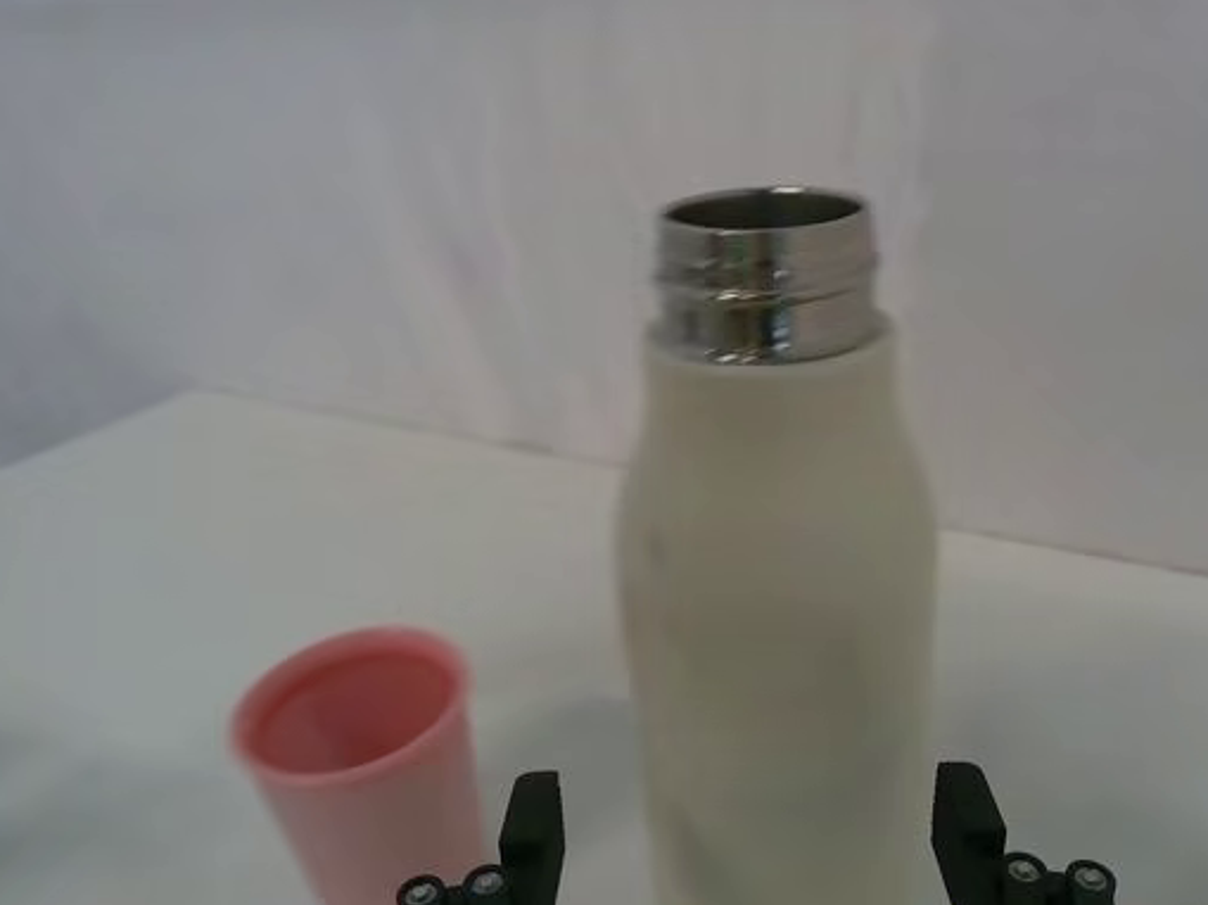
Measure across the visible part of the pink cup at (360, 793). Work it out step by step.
Actual size ≈ 5.5 cm
Opposite edges: (288, 835), (469, 731)
Apparent size = √((469 − 288)² + (835 − 731)²) = 209 px
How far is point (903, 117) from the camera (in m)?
0.404
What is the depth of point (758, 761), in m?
0.191
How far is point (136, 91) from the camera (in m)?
0.603
